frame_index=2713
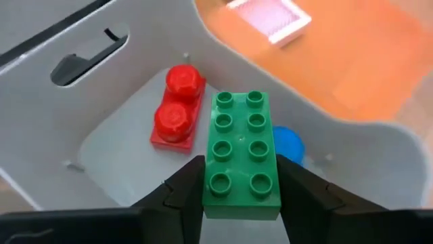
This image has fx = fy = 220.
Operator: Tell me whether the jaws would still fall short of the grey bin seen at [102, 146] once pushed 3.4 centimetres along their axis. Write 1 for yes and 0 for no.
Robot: 1
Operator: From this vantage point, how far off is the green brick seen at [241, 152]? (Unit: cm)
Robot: around 9.6 centimetres
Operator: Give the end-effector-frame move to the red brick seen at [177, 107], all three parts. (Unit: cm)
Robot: 3.8 centimetres left; 1.5 centimetres up; 4.8 centimetres forward
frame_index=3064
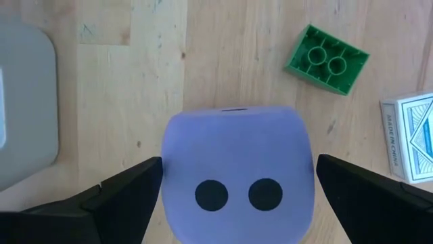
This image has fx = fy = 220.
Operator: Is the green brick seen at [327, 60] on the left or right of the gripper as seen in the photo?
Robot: right
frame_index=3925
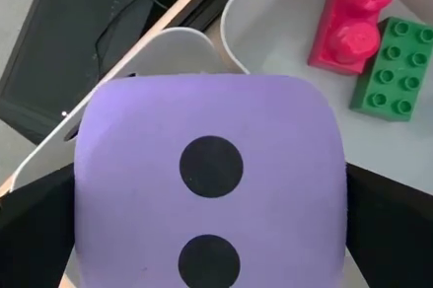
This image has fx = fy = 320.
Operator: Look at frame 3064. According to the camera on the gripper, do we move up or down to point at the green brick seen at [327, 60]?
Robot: up
